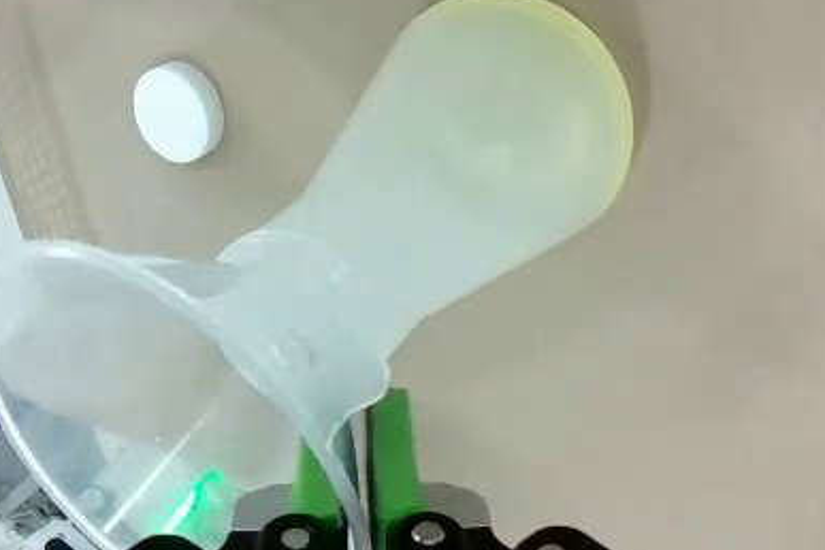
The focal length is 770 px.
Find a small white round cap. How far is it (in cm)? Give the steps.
Pixel: (178, 103)
Opposite edges: (163, 65), (194, 158)
Span in pixels = √((194 - 163)² + (158 - 65)²) = 98 px
Physical span ≈ 5.1 cm
Distance from the camera = focal length · physical span / span in pixels = 770 · 5.1 / 98 = 40.1 cm
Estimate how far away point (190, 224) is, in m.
0.442
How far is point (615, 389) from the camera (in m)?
0.339
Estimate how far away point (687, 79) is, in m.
0.262
